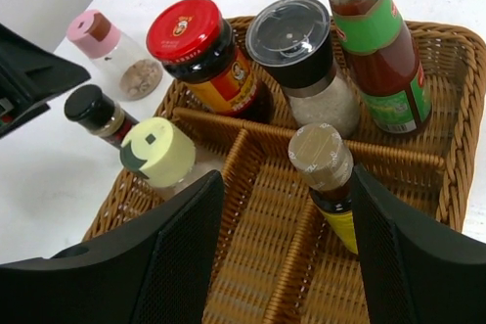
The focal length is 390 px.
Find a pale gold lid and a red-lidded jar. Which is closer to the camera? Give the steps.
Pale gold lid: pixel (320, 156), depth ≈ 18.9 cm
Red-lidded jar: pixel (190, 36), depth ≈ 29.8 cm
Depths: 18.9 < 29.8
Closer: pale gold lid
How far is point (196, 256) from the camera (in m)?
0.11
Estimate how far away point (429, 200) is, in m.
0.31
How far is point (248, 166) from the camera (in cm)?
35.5
